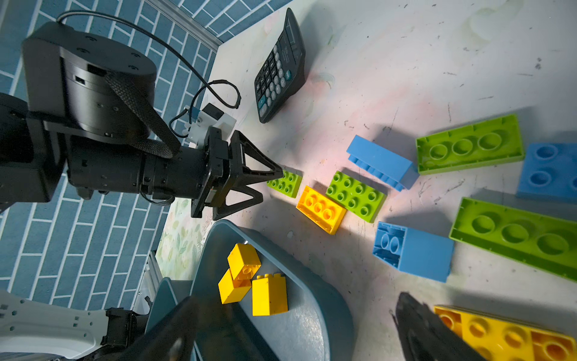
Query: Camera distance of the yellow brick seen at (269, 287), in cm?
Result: 25.0cm, roughly.
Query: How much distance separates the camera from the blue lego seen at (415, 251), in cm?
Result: Around 15.4cm.
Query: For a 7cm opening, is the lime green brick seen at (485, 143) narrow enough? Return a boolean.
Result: True
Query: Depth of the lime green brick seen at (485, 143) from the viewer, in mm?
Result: It's about 157mm away.
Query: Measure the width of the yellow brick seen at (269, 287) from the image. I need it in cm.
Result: 4.4cm wide.
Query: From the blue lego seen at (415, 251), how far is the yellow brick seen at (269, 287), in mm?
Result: Straight line: 169mm.
